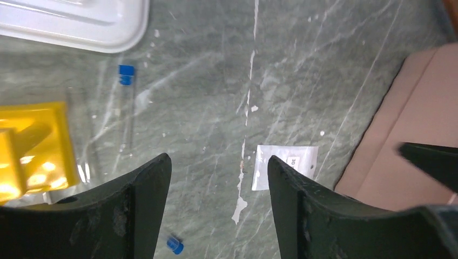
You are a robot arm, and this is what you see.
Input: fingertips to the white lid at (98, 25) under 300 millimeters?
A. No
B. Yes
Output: B. Yes
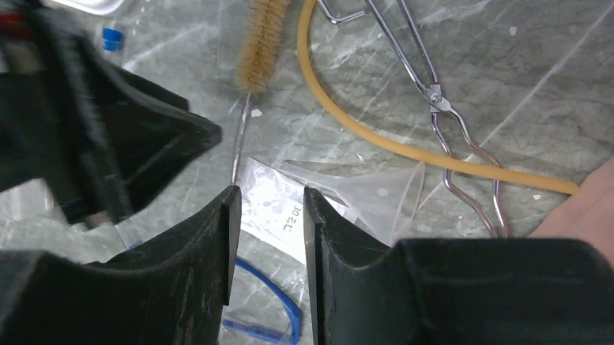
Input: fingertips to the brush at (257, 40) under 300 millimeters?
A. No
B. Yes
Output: B. Yes
